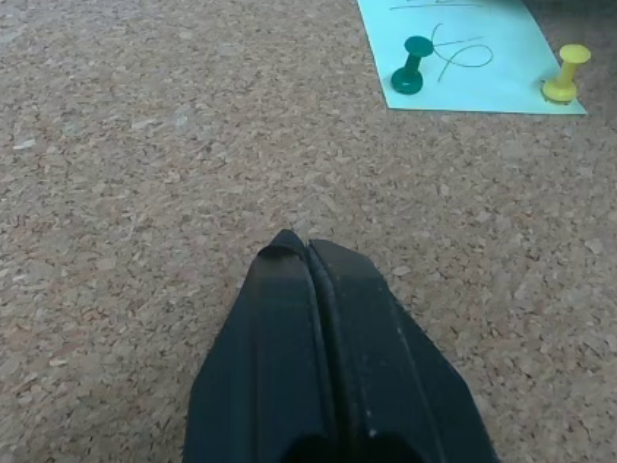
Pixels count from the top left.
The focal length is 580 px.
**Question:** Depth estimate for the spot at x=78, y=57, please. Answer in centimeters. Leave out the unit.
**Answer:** 13.9

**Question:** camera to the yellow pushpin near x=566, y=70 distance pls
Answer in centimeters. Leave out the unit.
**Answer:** 14.6

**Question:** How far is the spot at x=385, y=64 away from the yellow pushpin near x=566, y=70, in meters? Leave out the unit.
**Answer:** 0.044

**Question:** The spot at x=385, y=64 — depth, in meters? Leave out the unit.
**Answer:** 0.151

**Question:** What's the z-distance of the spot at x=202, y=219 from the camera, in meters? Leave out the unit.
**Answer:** 0.113

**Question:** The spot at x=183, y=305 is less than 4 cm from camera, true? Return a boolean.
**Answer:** false

